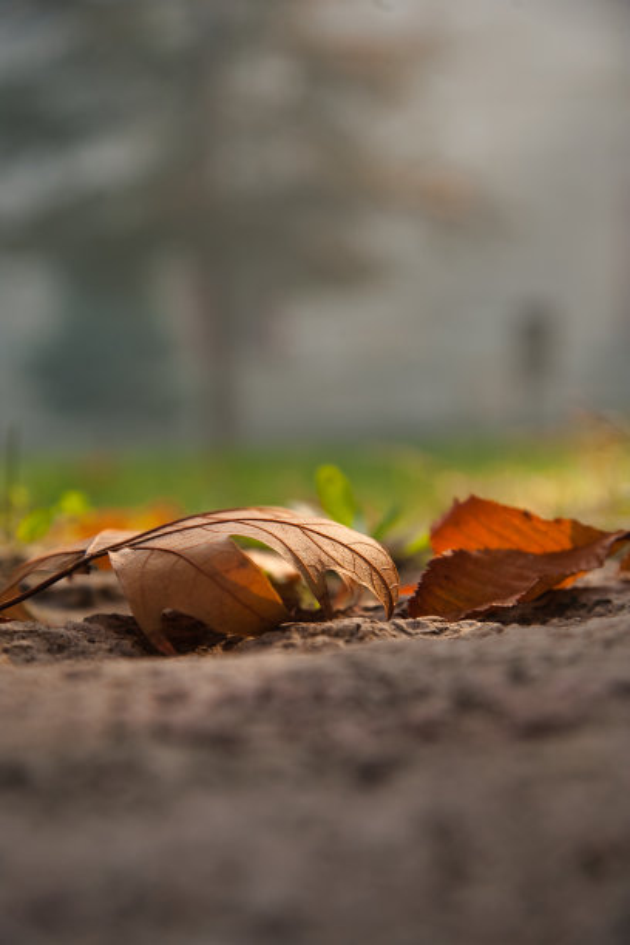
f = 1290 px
Do you think the brown leaf at pixel (505, 528) or the small green plant at pixel (359, 518) is closer to the camera? Tell me briefly.

The brown leaf, it seems.

